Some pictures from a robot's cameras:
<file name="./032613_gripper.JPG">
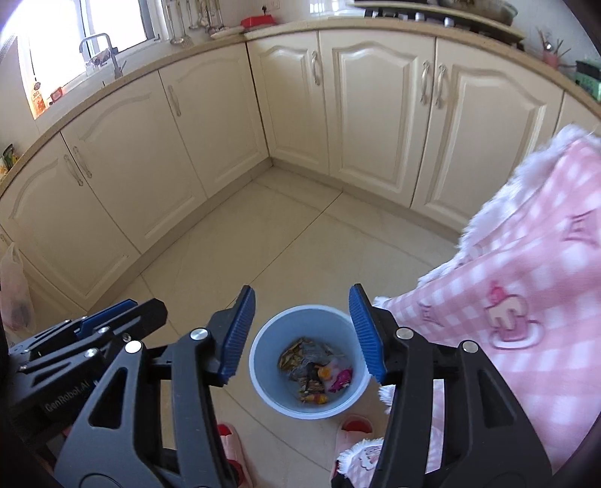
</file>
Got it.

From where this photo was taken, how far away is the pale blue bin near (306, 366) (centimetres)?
56.2 cm.
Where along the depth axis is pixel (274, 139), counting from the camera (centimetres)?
Roughly 116.2 cm from the viewpoint.
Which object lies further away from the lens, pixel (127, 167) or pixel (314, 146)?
Pixel (314, 146), I'd say.
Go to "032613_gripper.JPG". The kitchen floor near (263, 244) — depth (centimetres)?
Looks like 95.8 cm.
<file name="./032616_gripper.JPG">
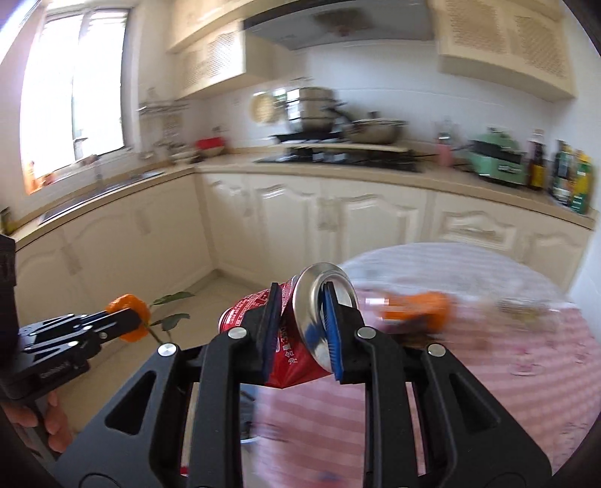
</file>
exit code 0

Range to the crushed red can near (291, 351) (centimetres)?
Around 10.3 cm.
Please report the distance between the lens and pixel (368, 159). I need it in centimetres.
Depth: 101.1 cm.
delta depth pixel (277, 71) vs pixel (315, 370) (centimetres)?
It's 124.7 cm deeper.
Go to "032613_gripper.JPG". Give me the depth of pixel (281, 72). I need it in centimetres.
Around 82.0 cm.
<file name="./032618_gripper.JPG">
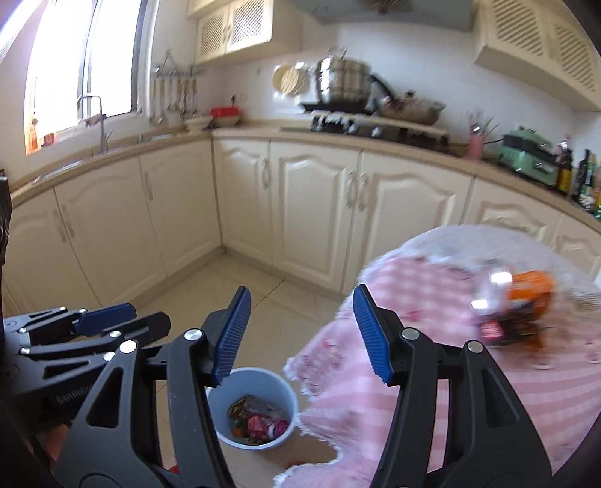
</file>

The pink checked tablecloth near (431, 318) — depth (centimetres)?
17.9 cm or so.
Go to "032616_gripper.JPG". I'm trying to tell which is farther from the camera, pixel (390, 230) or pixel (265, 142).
Looks like pixel (265, 142).
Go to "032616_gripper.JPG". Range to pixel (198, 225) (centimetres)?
About 134.6 cm.
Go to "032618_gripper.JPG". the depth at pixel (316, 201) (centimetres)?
I'd estimate 95.6 cm.
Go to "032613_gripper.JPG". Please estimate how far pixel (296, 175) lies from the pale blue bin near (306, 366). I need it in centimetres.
Around 98.1 cm.
